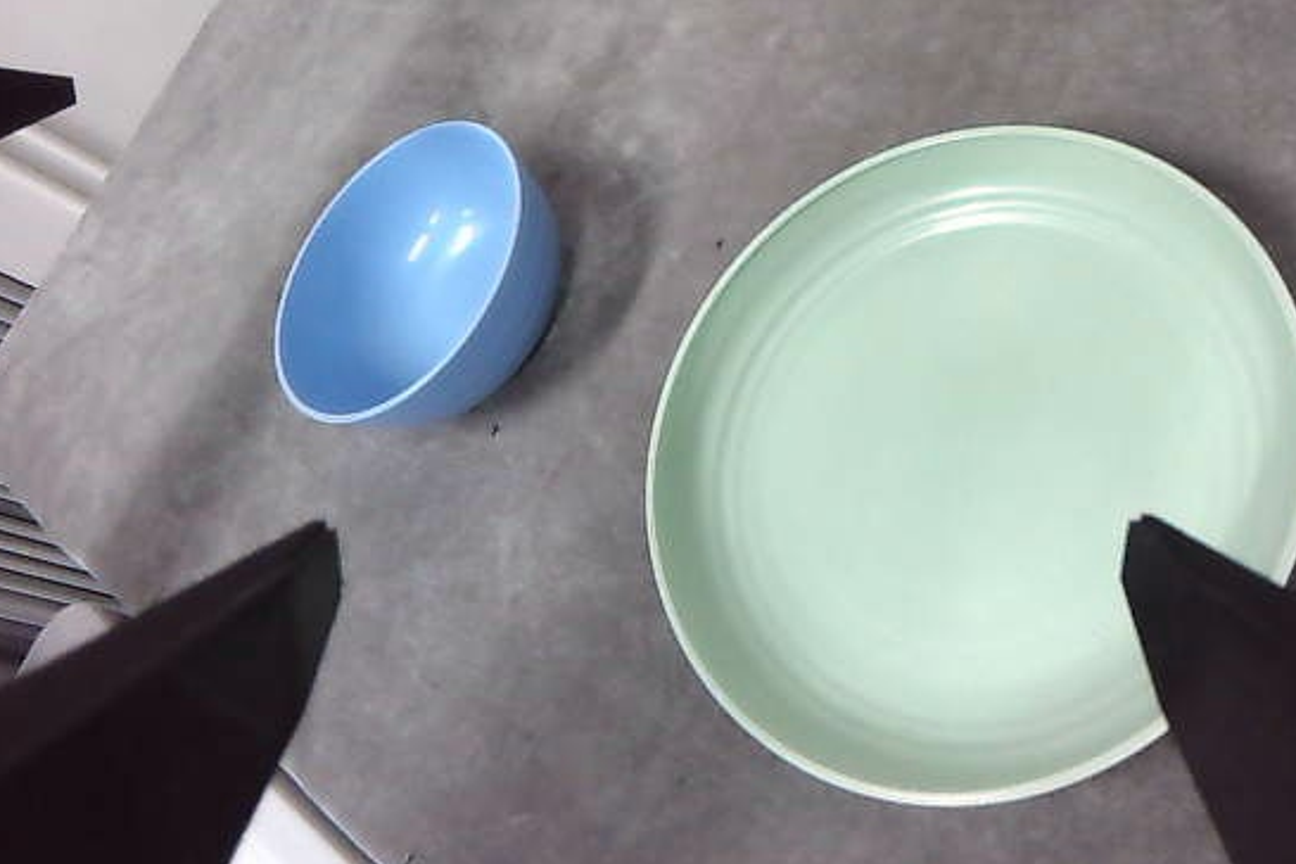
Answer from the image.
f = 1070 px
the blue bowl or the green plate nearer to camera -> The green plate.
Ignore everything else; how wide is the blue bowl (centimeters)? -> About 13.1 cm.
